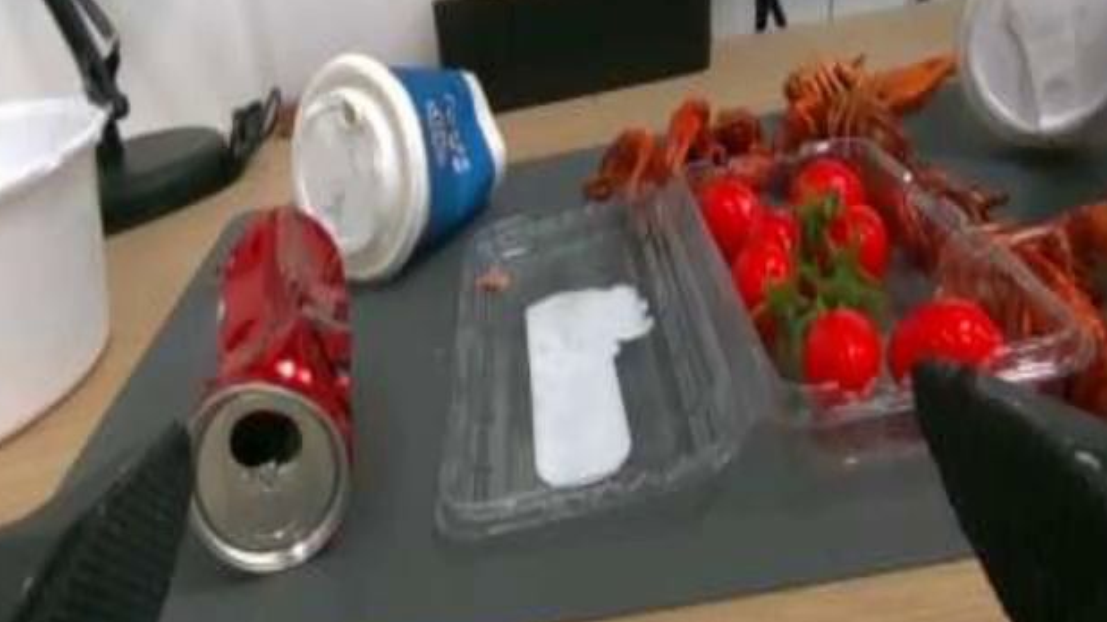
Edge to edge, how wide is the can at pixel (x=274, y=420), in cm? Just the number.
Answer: 4.8
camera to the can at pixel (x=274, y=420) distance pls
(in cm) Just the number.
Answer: 29.2
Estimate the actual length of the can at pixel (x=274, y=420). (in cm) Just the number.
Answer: 13.4
